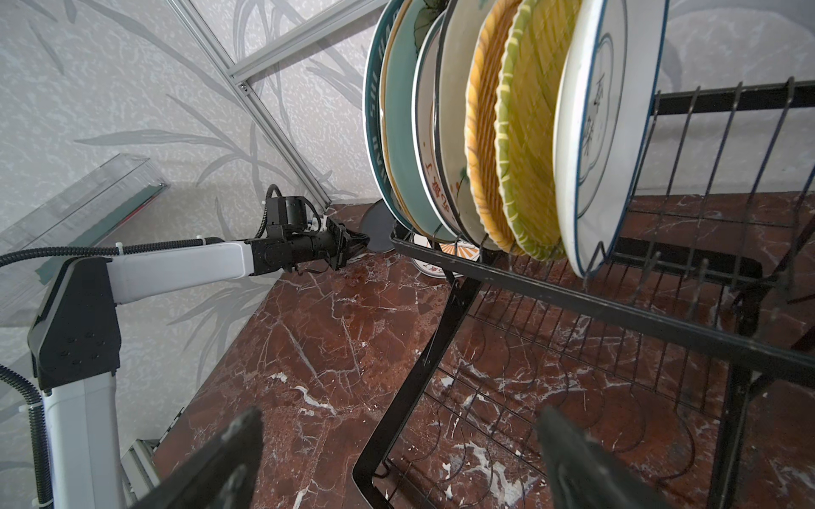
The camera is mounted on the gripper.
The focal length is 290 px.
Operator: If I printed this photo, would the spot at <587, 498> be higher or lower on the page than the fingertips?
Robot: In the photo, the spot at <587, 498> appears lower than the fingertips.
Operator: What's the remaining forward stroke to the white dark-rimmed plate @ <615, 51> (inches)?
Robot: Still 6.9 inches.
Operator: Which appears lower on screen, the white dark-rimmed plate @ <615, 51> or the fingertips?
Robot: The fingertips are lower in the photo.
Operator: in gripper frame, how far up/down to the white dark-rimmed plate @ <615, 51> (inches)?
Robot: In the gripper's own frame, the vertical correction needed to align with the white dark-rimmed plate @ <615, 51> is 4.6 inches up.
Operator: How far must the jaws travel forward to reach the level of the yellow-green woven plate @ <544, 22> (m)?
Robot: Roughly 0.153 metres ahead of the tips.
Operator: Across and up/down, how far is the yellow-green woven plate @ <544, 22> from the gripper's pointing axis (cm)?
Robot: Shift 9.3 centimetres to the right and 12.8 centimetres up.
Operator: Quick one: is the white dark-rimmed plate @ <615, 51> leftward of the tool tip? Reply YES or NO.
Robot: NO.
